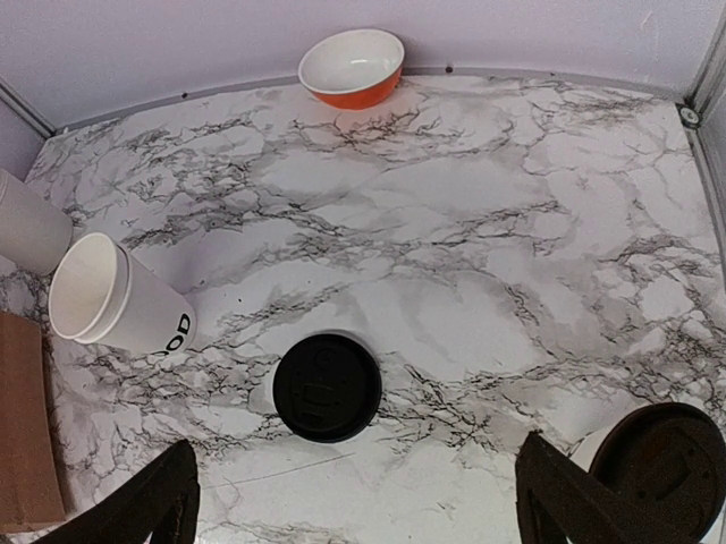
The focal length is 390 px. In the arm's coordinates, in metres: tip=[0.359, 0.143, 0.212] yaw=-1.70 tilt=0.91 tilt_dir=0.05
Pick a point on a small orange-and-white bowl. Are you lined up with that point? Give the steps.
Small orange-and-white bowl: pixel (352, 70)
Going straight down, the gripper lands at: (416, 447)
Offset right in the picture ≈ -0.040 m
Offset up in the picture ≈ 0.394 m
Picture right, in the arm's axes = (cos(yaw), sin(yaw)) = (cos(-1.70), sin(-1.70)) = (-0.129, -0.992)
Picture up, in the arm's axes = (-sin(yaw), cos(yaw)) = (0.992, -0.129)
Move = offset right * picture right + offset up * picture up = -0.040 * (-0.129, -0.992) + 0.394 * (0.992, -0.129) = (0.396, -0.011) m
Target = tip + move = (0.359, 0.143) + (0.396, -0.011) = (0.755, 0.132) m
Length of the move = sqrt(0.396^2 + (-0.011)^2) = 0.396 m
Lined up (within 0.02 m)? 0.396 >= 0.02, so no
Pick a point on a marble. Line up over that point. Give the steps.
Marble: pixel (505, 232)
Going straight down, the gripper lands at: (416, 447)
Offset right in the picture ≈ 0.090 m
Offset up in the picture ≈ 0.172 m
Picture right, in the arm's axes = (cos(yaw), sin(yaw)) = (cos(-1.70), sin(-1.70)) = (-0.129, -0.992)
Picture up, in the arm's axes = (-sin(yaw), cos(yaw)) = (0.992, -0.129)
Move = offset right * picture right + offset up * picture up = 0.090 * (-0.129, -0.992) + 0.172 * (0.992, -0.129) = (0.159, -0.111) m
Target = tip + move = (0.359, 0.143) + (0.159, -0.111) = (0.518, 0.032) m
Length of the move = sqrt(0.159^2 + (-0.111)^2) = 0.194 m
Lined up already (within 0.02 m)? 0.194 >= 0.02, so no
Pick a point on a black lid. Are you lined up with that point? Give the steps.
Black lid: pixel (326, 388)
Going straight down, the gripper lands at: (416, 447)
Offset right in the picture ≈ -0.066 m
Offset up in the picture ≈ 0.048 m
Picture right, in the arm's axes = (cos(yaw), sin(yaw)) = (cos(-1.70), sin(-1.70)) = (-0.129, -0.992)
Picture up, in the arm's axes = (-sin(yaw), cos(yaw)) = (0.992, -0.129)
Move = offset right * picture right + offset up * picture up = -0.066 * (-0.129, -0.992) + 0.048 * (0.992, -0.129) = (0.056, 0.059) m
Target = tip + move = (0.359, 0.143) + (0.056, 0.059) = (0.415, 0.202) m
Length of the move = sqrt(0.056^2 + 0.059^2) = 0.081 m
Lined up (within 0.02 m)? 0.081 >= 0.02, so no
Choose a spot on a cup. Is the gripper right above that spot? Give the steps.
Cup: pixel (107, 300)
Going straight down, the gripper lands at: (416, 447)
Offset right in the picture ≈ -0.195 m
Offset up in the picture ≈ 0.089 m
Picture right, in the arm's axes = (cos(yaw), sin(yaw)) = (cos(-1.70), sin(-1.70)) = (-0.129, -0.992)
Picture up, in the arm's axes = (-sin(yaw), cos(yaw)) = (0.992, -0.129)
Move = offset right * picture right + offset up * picture up = -0.195 * (-0.129, -0.992) + 0.089 * (0.992, -0.129) = (0.113, 0.182) m
Target = tip + move = (0.359, 0.143) + (0.113, 0.182) = (0.472, 0.325) m
Length of the move = sqrt(0.113^2 + 0.182^2) = 0.214 m
Lined up (within 0.02 m)? 0.214 >= 0.02, so no
